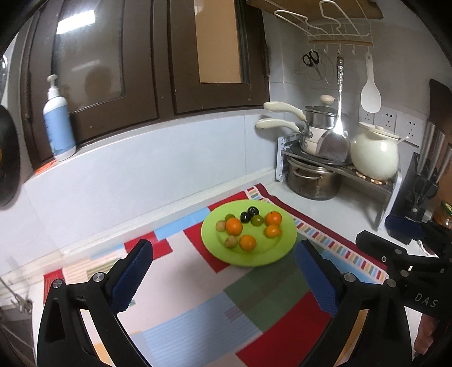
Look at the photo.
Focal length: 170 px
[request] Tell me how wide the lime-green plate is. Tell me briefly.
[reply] Something like 0.220 m.
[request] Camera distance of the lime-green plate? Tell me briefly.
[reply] 0.320 m or so.
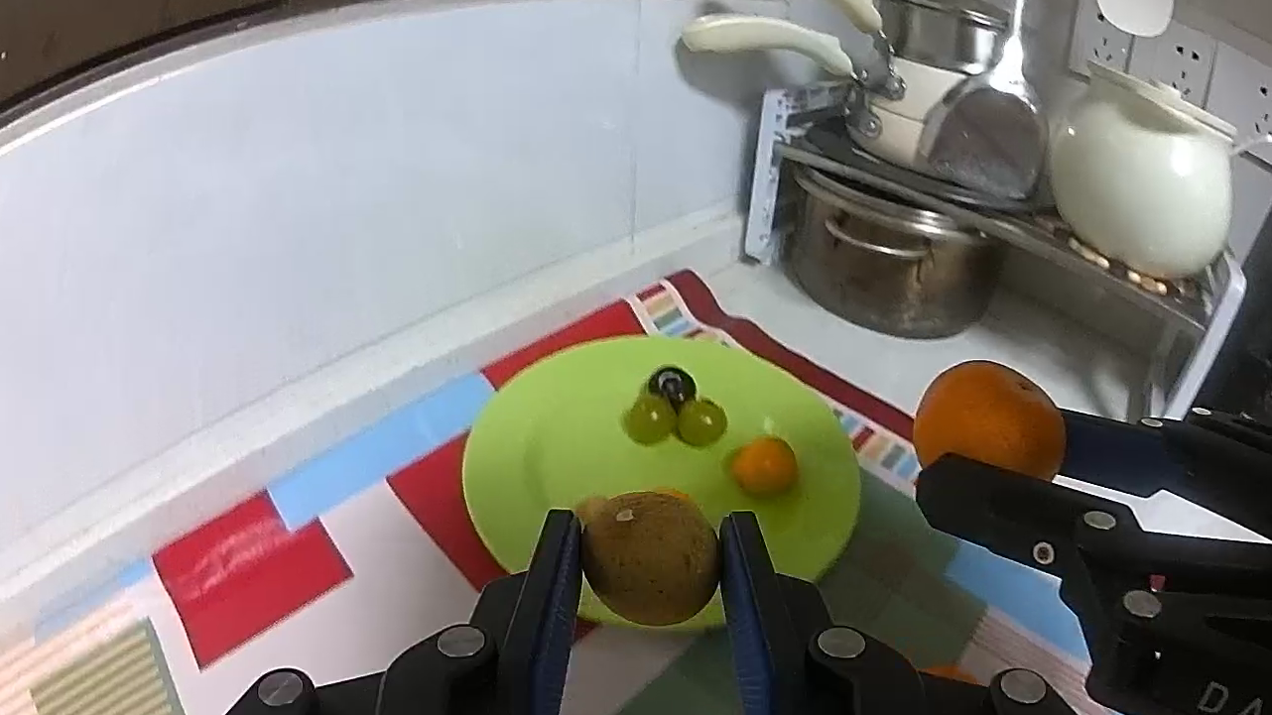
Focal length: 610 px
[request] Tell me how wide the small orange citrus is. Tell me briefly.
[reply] Something like 0.035 m.
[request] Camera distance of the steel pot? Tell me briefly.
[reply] 0.444 m or so.
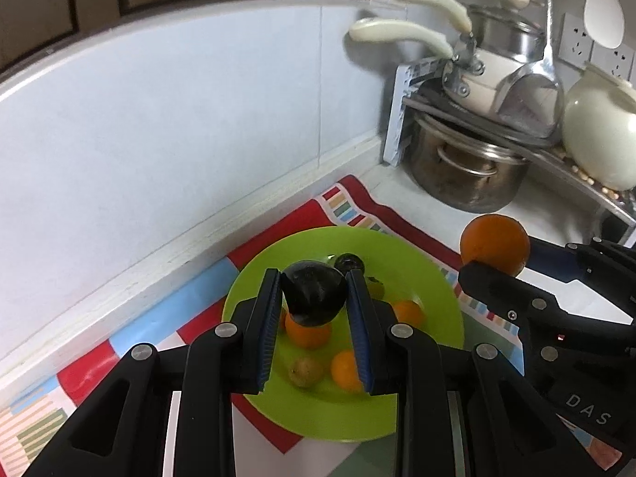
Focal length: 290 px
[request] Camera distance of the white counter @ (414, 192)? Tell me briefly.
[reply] 0.403 m or so.
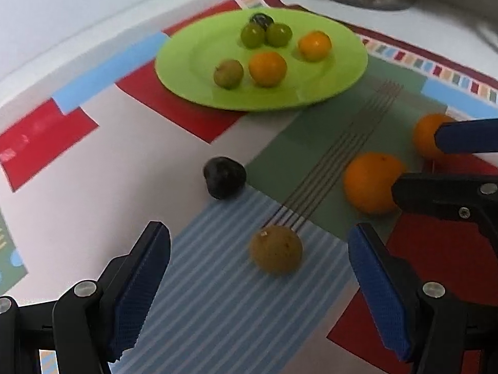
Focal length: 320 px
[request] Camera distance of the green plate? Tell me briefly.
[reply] 0.314 m or so.
